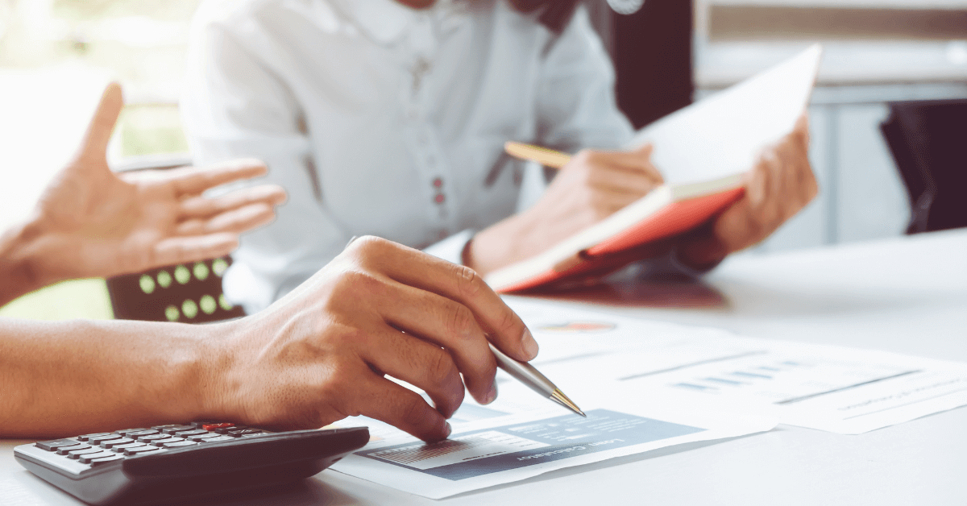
Q1. 20 inches — is point [195, 189] closer than that to the camera? Answer yes or no.
A1. no

Q2. What's the camera depth reading for point [450, 304]? Report lengths in inches. Number only.
A2. 21.1

Q3. So how far away from us is the silver pen at pixel [527, 375] in this picture? Report lengths in inches. Number only.
A3. 21.4

Q4. From where the camera is, is the gold pen at pixel [537, 154] the more distant one compared to the document with charts at pixel [529, 447]? Answer yes or no.
A4. yes

Q5. Straight-line distance, the silver pen at pixel [527, 375] to the document with charts at pixel [529, 447]? Report lengths in inches. Number only.
A5. 1.2

